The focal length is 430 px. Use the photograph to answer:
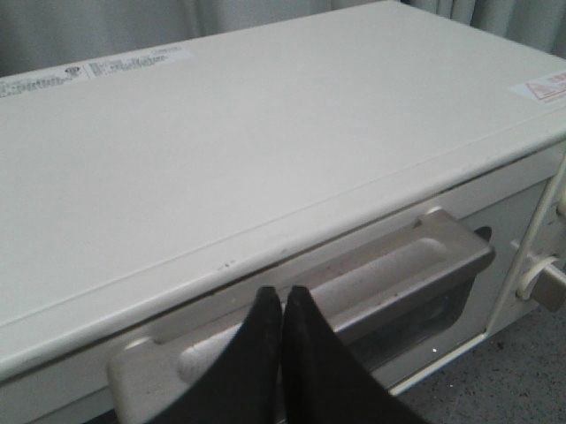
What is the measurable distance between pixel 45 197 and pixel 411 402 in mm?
263

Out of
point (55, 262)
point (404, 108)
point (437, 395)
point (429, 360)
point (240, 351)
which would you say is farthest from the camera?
point (437, 395)

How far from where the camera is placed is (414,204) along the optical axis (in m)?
0.16

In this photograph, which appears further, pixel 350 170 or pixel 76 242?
pixel 350 170

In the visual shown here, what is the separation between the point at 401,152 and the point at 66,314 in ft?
0.44

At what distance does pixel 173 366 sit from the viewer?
0.13 m

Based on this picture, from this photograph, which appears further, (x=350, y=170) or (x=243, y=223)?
(x=350, y=170)

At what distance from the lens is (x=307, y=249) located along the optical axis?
0.479 feet

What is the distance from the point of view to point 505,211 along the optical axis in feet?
0.68

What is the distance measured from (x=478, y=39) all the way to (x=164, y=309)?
0.841 feet

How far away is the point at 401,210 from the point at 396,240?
11mm

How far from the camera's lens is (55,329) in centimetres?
11.9

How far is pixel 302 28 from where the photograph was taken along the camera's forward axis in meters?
0.31

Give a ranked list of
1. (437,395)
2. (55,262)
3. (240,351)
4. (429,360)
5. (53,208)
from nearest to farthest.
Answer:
1. (240,351)
2. (55,262)
3. (53,208)
4. (429,360)
5. (437,395)

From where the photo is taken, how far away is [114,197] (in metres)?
0.17

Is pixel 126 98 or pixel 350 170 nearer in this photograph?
pixel 350 170

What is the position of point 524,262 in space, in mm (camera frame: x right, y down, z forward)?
(138, 39, 252)

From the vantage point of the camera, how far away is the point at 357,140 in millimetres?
190

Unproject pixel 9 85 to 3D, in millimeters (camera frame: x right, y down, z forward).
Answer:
(-158, -63, 254)

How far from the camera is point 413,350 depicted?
0.25m

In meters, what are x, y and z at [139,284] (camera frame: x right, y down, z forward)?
(-0.043, 0.027, 0.130)

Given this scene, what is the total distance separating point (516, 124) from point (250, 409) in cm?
17.9

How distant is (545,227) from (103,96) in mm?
249
